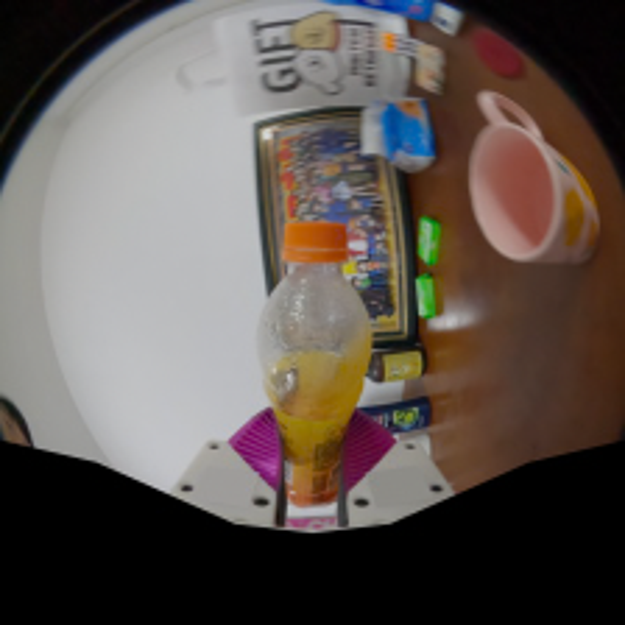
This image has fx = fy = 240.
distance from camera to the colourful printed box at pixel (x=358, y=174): 49.4 cm
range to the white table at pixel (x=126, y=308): 67.5 cm
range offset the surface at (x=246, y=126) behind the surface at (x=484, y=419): 27.7 cm
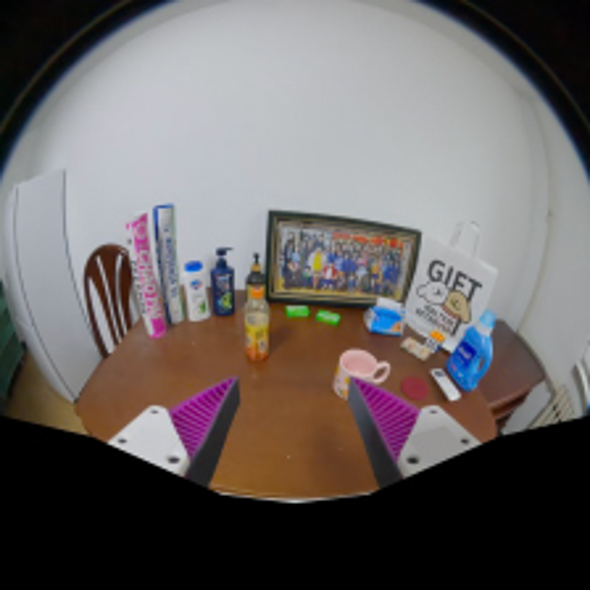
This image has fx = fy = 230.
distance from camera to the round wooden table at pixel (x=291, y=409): 49.0 cm
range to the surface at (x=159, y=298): 61.8 cm
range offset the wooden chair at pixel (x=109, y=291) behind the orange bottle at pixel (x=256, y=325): 24.4 cm
